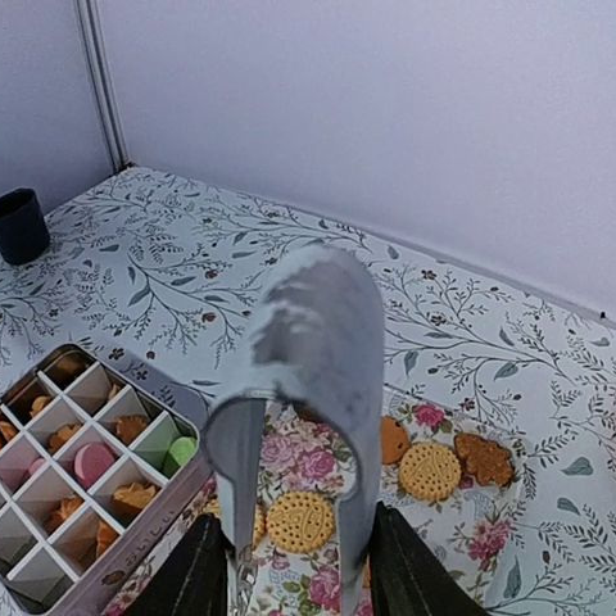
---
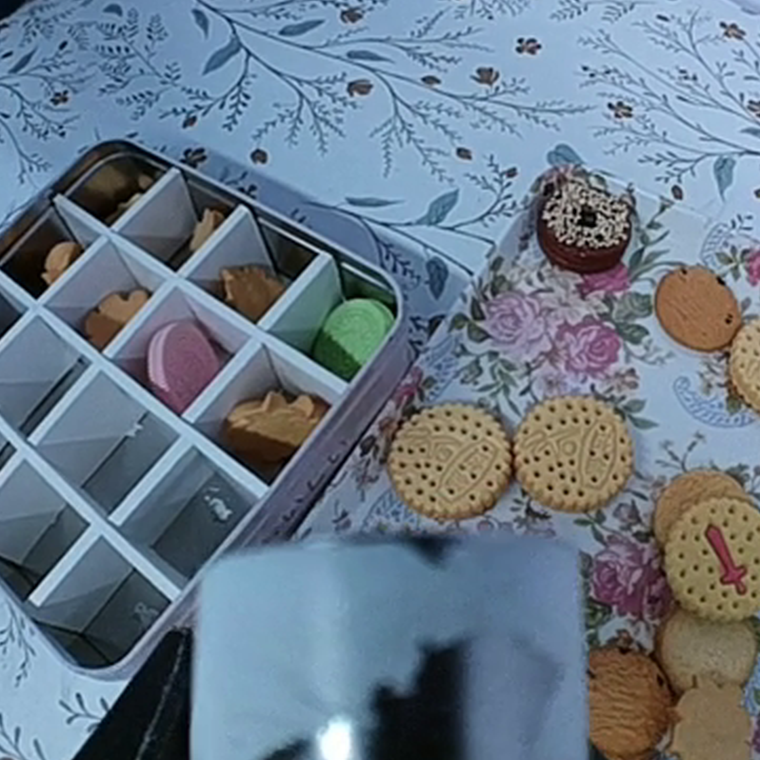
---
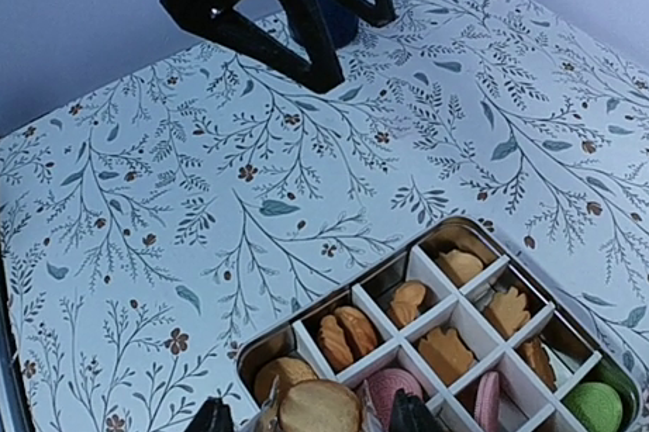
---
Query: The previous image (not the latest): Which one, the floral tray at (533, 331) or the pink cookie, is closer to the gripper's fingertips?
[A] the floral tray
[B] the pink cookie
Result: B
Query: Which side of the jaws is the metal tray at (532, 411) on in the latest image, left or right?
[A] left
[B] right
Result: B
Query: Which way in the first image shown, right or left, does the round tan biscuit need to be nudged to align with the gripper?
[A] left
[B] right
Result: A
